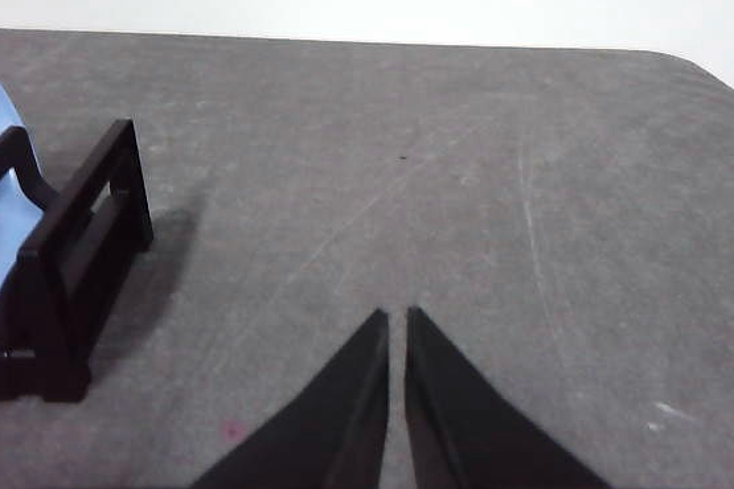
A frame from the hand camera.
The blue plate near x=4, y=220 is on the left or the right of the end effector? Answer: From what I can see, left.
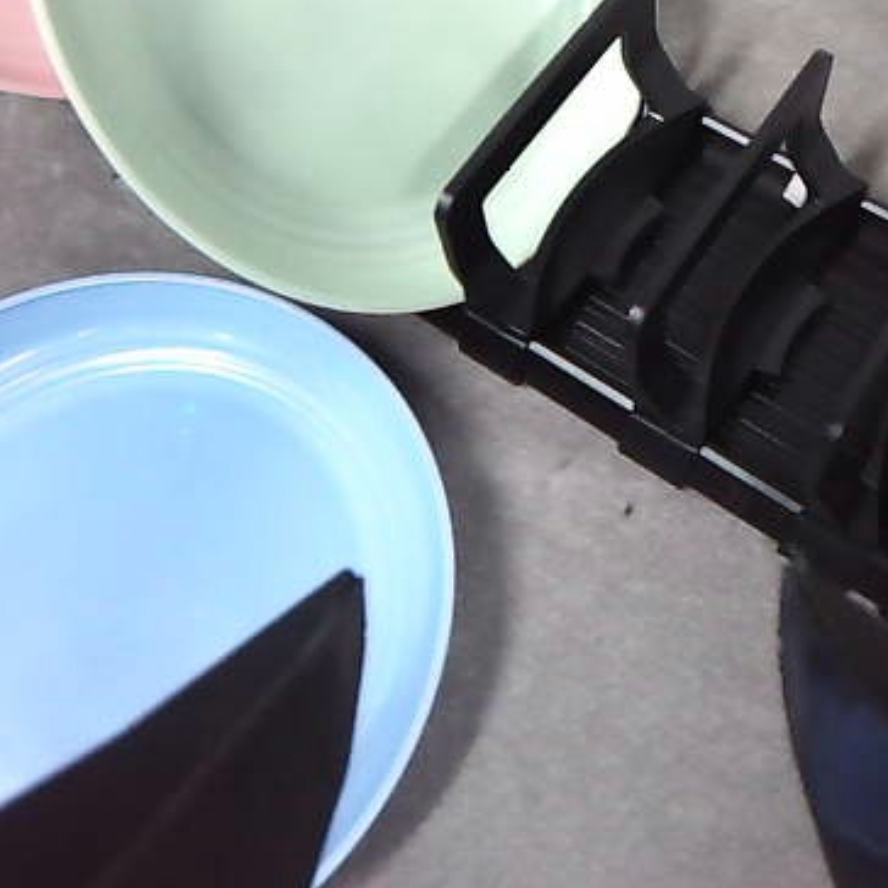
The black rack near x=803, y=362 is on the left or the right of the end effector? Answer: From what I can see, right.
